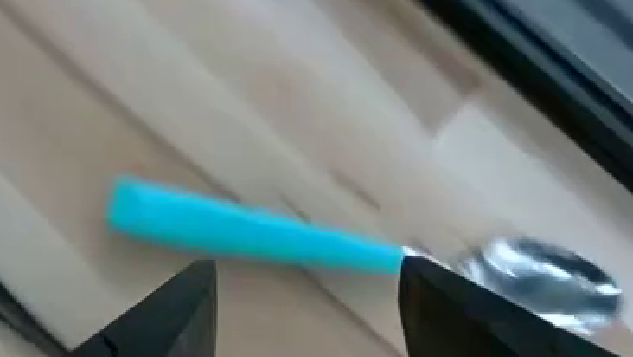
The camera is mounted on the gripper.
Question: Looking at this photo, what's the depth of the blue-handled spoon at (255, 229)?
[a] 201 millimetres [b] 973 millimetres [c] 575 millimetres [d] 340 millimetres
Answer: a

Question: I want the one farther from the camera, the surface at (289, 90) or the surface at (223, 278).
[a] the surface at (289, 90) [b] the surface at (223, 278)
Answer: a

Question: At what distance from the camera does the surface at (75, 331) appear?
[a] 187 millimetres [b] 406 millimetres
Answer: a

